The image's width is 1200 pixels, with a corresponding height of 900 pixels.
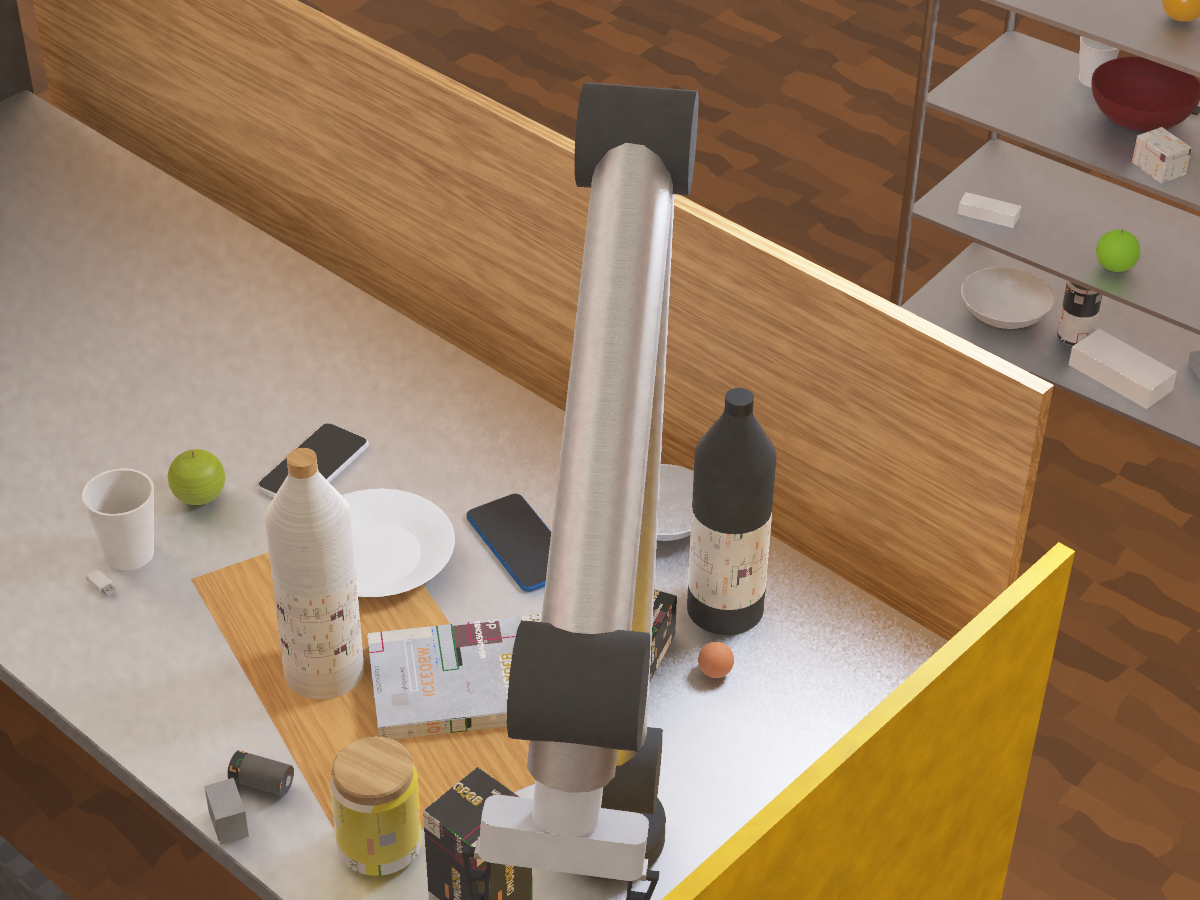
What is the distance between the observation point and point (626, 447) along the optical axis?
1.600 metres

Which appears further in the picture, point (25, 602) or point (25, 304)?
point (25, 304)

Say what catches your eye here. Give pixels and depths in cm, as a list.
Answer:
- phone (515, 538): 252.5 cm
- USB stick (101, 582): 246.1 cm

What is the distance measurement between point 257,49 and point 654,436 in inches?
48.82

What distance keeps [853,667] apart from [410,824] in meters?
0.550

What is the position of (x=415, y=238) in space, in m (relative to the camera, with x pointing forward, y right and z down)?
(2.852, -0.245, -0.281)

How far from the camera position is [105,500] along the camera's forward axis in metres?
2.487

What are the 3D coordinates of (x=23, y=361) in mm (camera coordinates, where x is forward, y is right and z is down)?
(2783, -748, -115)

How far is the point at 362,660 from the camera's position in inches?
92.75

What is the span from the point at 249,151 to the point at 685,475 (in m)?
0.876

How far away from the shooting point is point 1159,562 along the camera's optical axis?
3.575 meters

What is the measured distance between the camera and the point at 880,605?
245.8cm

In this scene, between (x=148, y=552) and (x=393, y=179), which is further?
(x=393, y=179)

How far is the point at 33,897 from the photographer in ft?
6.144

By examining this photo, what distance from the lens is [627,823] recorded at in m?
1.597

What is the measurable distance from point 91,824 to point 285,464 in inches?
32.11

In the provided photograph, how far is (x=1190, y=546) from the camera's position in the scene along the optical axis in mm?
3605

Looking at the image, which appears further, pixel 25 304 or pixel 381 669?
pixel 25 304
